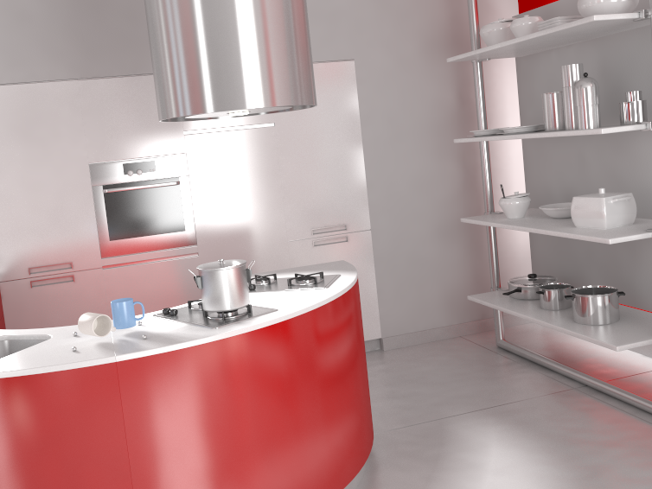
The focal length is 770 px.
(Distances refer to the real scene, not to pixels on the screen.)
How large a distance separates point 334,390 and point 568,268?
7.72 feet

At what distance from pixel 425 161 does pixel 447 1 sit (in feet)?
3.74

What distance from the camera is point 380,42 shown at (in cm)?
520

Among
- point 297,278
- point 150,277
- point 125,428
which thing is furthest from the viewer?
point 150,277

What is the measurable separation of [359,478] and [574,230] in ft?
5.40

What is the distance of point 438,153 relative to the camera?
17.8 feet

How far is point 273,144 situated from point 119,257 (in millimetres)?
1222

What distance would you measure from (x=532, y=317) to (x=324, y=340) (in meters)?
1.68

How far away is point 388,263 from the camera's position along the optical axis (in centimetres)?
538

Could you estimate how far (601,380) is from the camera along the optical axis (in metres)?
4.19

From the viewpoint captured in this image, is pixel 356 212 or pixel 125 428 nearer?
pixel 125 428

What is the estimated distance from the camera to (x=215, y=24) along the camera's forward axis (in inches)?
109

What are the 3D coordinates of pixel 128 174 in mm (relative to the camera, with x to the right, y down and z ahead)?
(-1232, -440, 4777)

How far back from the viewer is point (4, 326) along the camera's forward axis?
464cm

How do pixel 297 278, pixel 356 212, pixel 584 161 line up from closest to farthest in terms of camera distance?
pixel 297 278, pixel 584 161, pixel 356 212

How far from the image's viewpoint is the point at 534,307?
4.51m

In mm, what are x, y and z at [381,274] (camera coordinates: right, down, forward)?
(390, 207, 5373)

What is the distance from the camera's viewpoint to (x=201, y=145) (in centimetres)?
491

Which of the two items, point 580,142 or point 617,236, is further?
point 580,142

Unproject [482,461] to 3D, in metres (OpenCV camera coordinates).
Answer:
(0.71, 0.98, 3.49)

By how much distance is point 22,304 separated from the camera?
4.68 meters

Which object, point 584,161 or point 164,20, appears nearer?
point 164,20

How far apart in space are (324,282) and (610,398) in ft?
5.86
